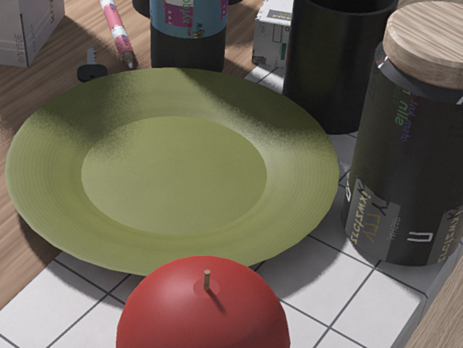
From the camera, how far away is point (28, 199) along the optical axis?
17.12 inches

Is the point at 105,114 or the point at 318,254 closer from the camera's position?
the point at 318,254

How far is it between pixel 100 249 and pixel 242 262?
8.0cm

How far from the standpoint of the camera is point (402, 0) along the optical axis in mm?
2690

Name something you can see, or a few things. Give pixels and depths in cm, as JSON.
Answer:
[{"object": "plate", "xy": [171, 170], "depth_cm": 48.1}]

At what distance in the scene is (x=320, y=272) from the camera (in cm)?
42.5

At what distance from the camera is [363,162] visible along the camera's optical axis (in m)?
0.406

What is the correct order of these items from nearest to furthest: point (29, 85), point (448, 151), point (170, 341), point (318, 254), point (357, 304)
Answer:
point (170, 341), point (448, 151), point (357, 304), point (318, 254), point (29, 85)

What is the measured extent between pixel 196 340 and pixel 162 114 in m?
0.259

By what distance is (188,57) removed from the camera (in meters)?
0.556

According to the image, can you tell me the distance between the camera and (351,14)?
1.543ft

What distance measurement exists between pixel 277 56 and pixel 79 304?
28.4cm

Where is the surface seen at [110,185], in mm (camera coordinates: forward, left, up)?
(466, 78, -7)

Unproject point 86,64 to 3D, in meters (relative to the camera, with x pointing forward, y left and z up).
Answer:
(0.578, 0.115, 0.087)

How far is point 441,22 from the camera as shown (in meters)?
0.373

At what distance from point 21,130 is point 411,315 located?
0.904 ft

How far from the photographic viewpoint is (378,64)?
1.230 feet

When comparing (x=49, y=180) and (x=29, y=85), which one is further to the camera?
(x=29, y=85)
